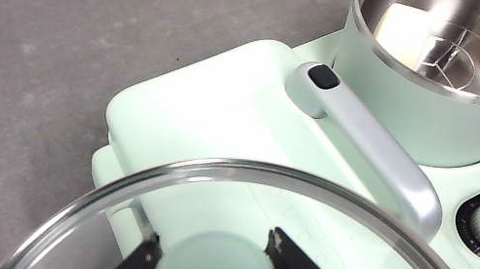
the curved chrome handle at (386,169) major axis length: 13.8 centimeters
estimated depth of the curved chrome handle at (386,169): 26.3 centimeters
